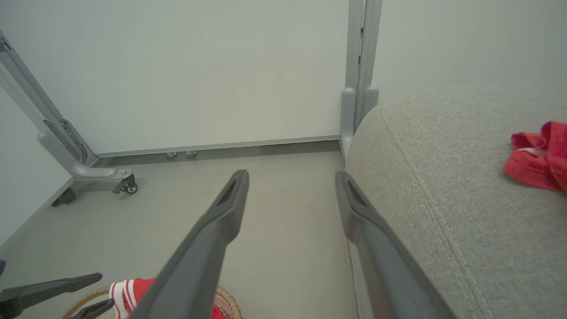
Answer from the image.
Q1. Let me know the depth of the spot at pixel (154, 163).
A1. 34.0 inches

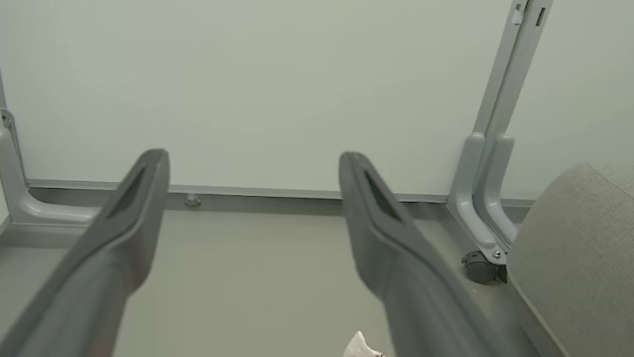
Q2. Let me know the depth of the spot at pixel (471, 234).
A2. 36.6 inches

